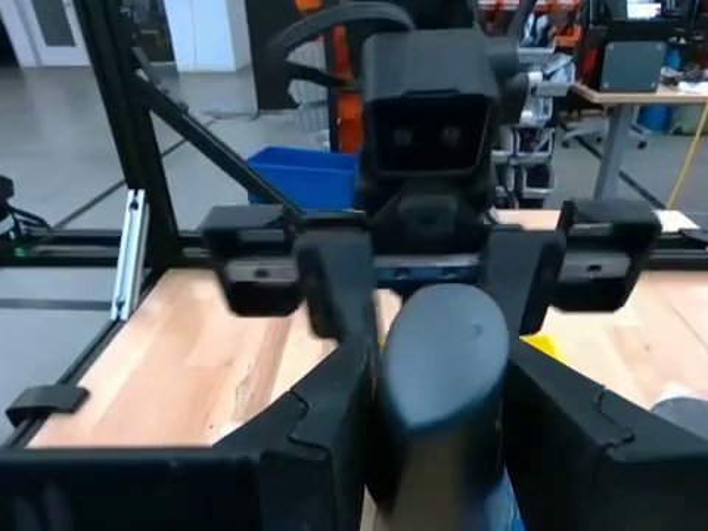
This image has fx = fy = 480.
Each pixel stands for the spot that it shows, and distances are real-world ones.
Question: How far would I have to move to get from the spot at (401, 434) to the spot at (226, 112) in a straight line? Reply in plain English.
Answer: Straight-line distance, the spot at (401, 434) to the spot at (226, 112): 185.2 inches.

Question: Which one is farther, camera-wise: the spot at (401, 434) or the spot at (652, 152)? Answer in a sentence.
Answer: In this photo, of the spot at (401, 434) and the spot at (652, 152), the more distant one is the spot at (652, 152).

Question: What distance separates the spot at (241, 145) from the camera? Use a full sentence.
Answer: The distance from the camera to the spot at (241, 145) comes out to 141.0 inches.

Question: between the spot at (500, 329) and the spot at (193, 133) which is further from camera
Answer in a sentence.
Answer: Seen from the camera, of the spot at (500, 329) and the spot at (193, 133) the further one is the spot at (193, 133).

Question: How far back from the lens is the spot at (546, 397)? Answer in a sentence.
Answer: Seen from the camera, the spot at (546, 397) lies at a depth of 2.8 inches.

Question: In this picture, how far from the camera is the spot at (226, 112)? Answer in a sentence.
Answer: The spot at (226, 112) has a depth from the camera of 173.5 inches.

